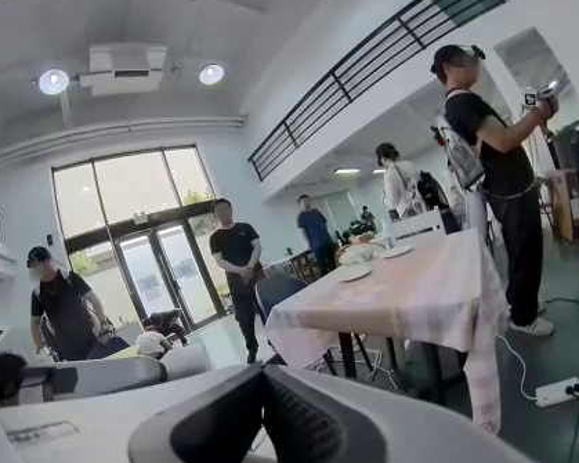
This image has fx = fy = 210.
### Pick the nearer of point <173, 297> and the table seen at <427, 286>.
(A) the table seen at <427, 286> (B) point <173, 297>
A

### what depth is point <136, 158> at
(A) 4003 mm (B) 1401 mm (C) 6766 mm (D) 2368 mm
A

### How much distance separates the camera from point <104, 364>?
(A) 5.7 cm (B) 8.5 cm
B

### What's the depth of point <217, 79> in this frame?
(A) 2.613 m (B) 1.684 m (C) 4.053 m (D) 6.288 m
C

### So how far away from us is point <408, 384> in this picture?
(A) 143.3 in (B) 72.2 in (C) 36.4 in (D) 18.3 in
C

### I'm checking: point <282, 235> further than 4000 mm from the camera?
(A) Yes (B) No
A

